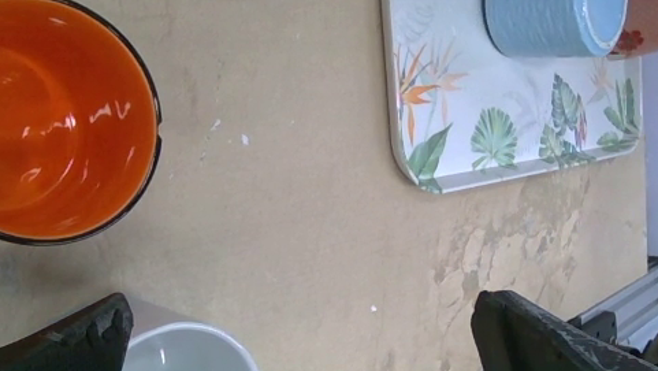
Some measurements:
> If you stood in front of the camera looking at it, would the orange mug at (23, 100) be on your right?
yes
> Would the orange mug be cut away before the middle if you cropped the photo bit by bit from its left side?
yes
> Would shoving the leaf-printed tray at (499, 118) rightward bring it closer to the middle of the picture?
no
